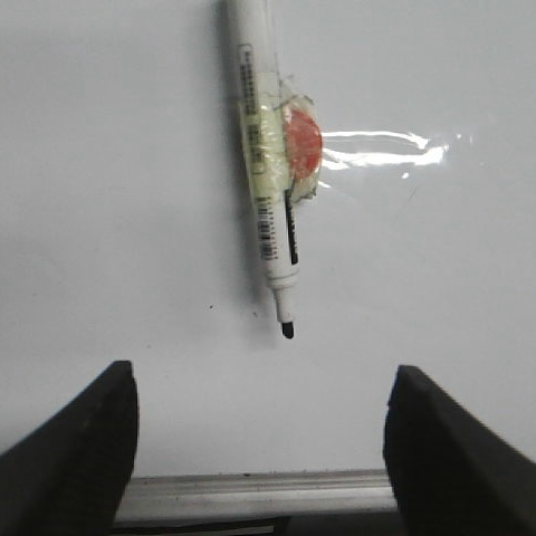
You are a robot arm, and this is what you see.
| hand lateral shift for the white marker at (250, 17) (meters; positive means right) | -0.003 |
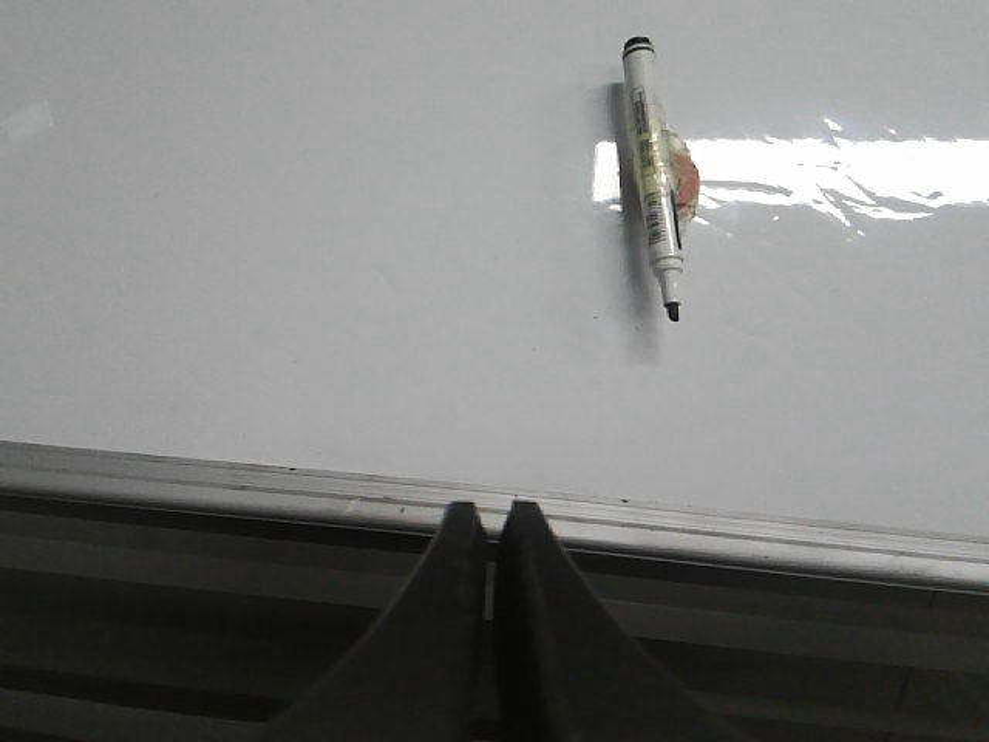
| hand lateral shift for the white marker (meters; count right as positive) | +0.071 |
